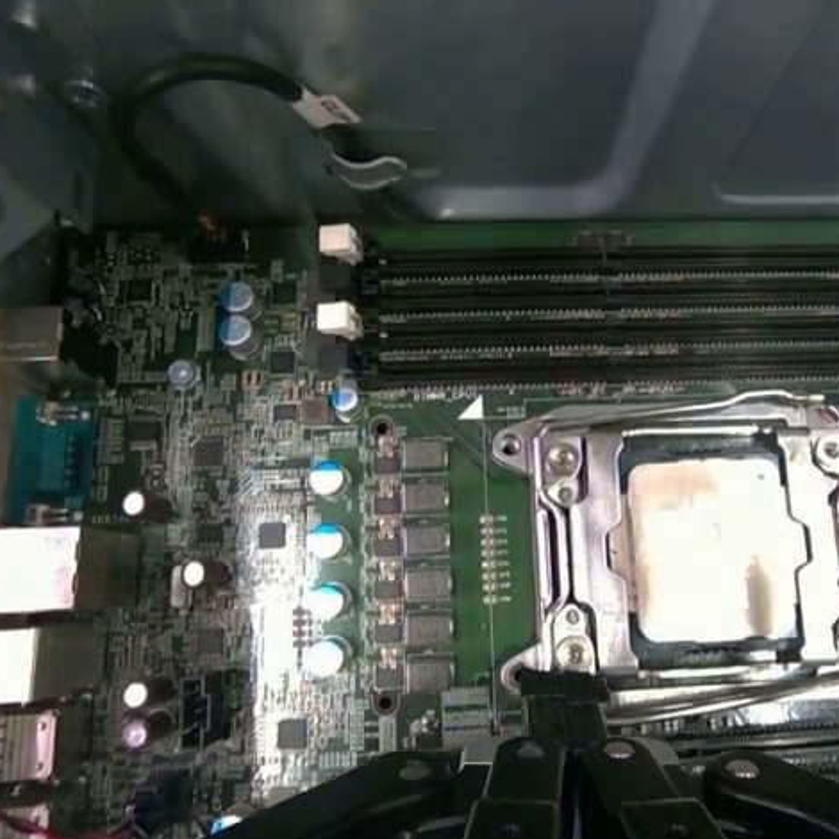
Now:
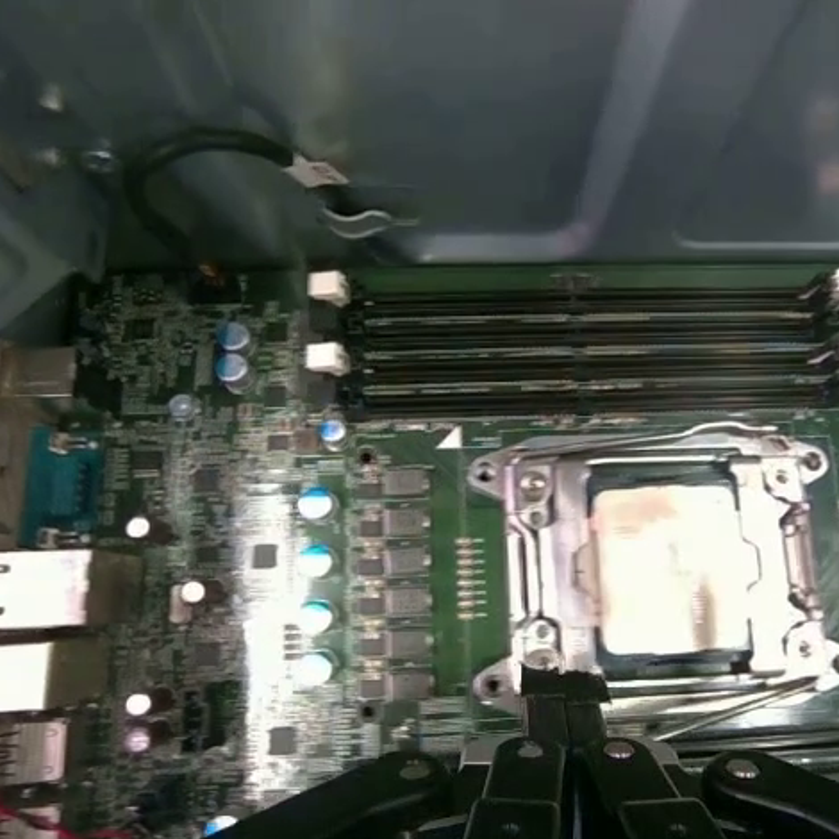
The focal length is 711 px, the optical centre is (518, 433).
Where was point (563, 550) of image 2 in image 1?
[595, 529]
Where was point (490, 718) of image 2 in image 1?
[514, 710]
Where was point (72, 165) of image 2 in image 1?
[52, 96]
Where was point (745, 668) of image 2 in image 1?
[794, 657]
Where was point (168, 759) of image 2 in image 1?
[170, 754]
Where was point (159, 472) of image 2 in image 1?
[157, 444]
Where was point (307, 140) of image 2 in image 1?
[315, 71]
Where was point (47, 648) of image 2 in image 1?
[34, 635]
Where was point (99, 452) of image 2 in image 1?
[91, 423]
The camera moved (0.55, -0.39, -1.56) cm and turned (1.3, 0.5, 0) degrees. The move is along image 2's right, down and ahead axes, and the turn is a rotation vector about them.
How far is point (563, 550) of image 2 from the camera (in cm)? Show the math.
Match in image 1: (595, 529)
Lens distortion: small
With the camera's turn undone = (595, 529) rotated by (-1.3, -0.5, 0) degrees = (589, 545)
Parallax in x = 589 − 563 = 26 px
Pixels from centre = 589 − 518 = 71 px
Depth = (focal length × move right − pixels from centre × move ahead) ÷ parallax = (711 × 0.55 − 71 × (-1.56)) ÷ 26 = (391.05 − (-110.76)) ÷ 26 = 501.81 ÷ 26 = 19.3 cm
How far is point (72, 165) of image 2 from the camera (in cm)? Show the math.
Match in image 1: (52, 96)
Lens distortion: small
With the camera's turn undone = (52, 96) rotated by (-1.3, -0.5, 0) degrees = (48, 114)
Parallax in y = 114 − 165 = -51 px
Pixels from centre = 114 − 433 = -319 px
Depth = (focal length × move down − pixels from centre × move ahead) ÷ parallax = (711 × (-0.39) − (-319) × (-1.56)) ÷ (-51) = (-277.29 − 497.64) ÷ (-51) = -774.93 ÷ (-51) = 15.2 cm
